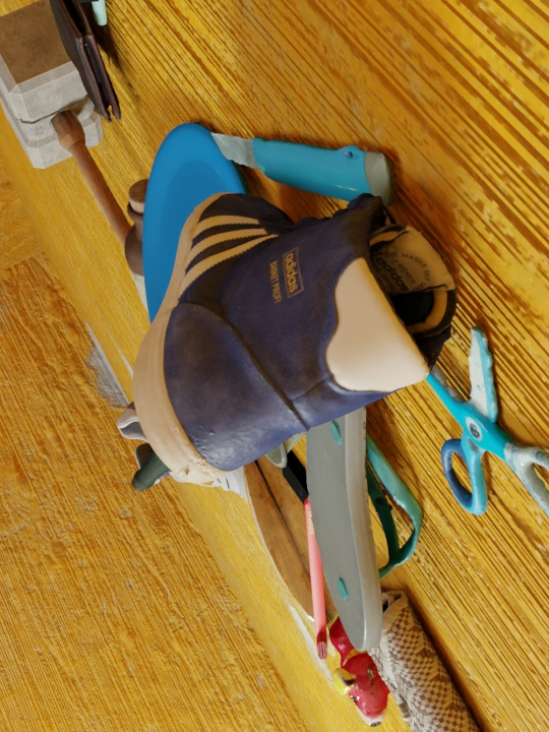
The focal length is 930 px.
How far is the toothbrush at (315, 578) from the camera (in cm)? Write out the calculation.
Edge pixels: (309, 498), (323, 659)
Physical span across the view ~ 15.2 cm
Apparent span = sqrt((323 - 309)**2 + (659 - 498)**2) = 162 px
Depth = focal length * physical span / apparent span = 930 * 15.2 / 162 = 87.3 cm
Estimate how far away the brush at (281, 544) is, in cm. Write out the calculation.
Edge pixels: (250, 463), (311, 612)
Physical span across the view ~ 16.2 cm
Apparent span = sqrt((311 - 250)**2 + (612 - 463)**2) = 161 px
Depth = focal length * physical span / apparent span = 930 * 16.2 / 161 = 93.6 cm
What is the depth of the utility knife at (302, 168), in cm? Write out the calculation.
Edge pixels: (224, 156), (393, 172)
Physical span across the view ~ 8.8 cm
Apparent span = sqrt((393 - 224)**2 + (172 - 156)**2) = 170 px
Depth = focal length * physical span / apparent span = 930 * 8.8 / 170 = 48.1 cm
